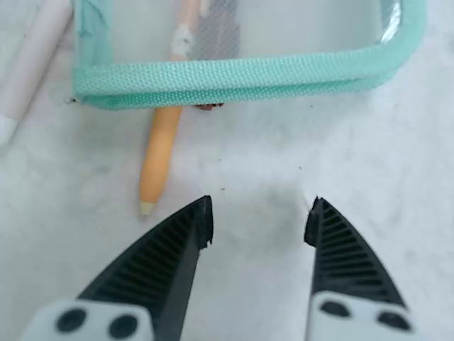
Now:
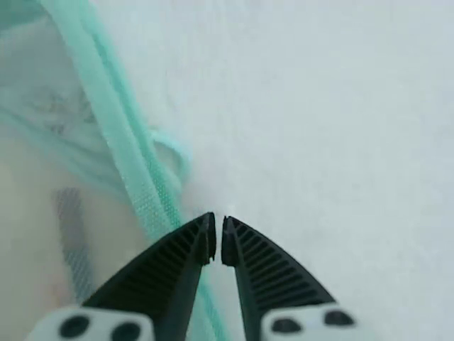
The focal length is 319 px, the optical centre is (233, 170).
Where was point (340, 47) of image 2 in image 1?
out of view
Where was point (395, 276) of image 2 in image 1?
out of view
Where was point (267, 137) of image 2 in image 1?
out of view
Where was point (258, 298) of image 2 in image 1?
on the gripper
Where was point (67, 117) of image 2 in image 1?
out of view
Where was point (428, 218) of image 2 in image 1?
out of view
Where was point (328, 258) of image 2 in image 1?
out of view
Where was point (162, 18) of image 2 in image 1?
out of view
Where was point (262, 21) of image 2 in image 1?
out of view
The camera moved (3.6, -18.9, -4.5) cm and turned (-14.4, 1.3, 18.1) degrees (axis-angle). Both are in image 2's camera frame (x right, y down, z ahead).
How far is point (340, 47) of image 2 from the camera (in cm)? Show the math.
Match in image 1: out of view, so can't triangulate
Estimated depth ~ 14.2 cm
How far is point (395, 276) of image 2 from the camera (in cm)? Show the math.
Match in image 1: out of view, so can't triangulate
Estimated depth ~ 15.4 cm
